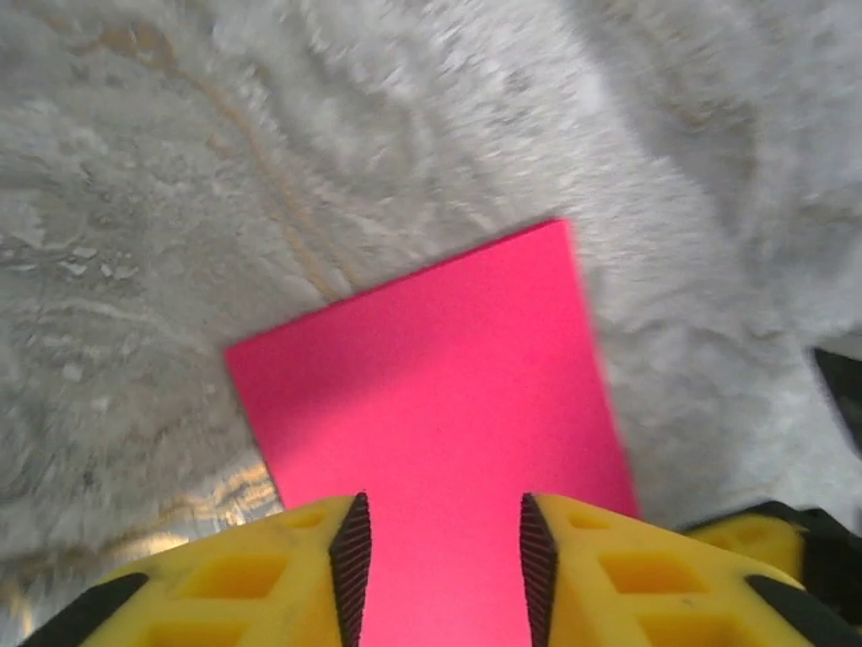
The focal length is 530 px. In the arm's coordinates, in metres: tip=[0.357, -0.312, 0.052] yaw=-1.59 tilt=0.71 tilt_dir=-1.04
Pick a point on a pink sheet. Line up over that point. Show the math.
Pink sheet: pixel (431, 391)
Going straight down, the gripper lands at: (357, 467)
Offset right in the picture ≈ 0.020 m
Offset up in the picture ≈ 0.015 m
Picture right, in the arm's axes = (cos(yaw), sin(yaw)) = (cos(-1.59), sin(-1.59)) = (-0.019, -1.000)
Picture up, in the arm's axes = (-sin(yaw), cos(yaw)) = (1.000, -0.019)
Move = offset right × picture right + offset up × picture up = 0.020 × (-0.019, -1.000) + 0.015 × (1.000, -0.019) = (0.015, -0.020) m
New position = tip + move = (0.357, -0.312) + (0.015, -0.020) = (0.372, -0.332) m
Distance to move = √(0.015² + (-0.020)²) = 0.025 m
Lined up before the move (within 0.02 m)? 0.025 ≥ 0.02, so no
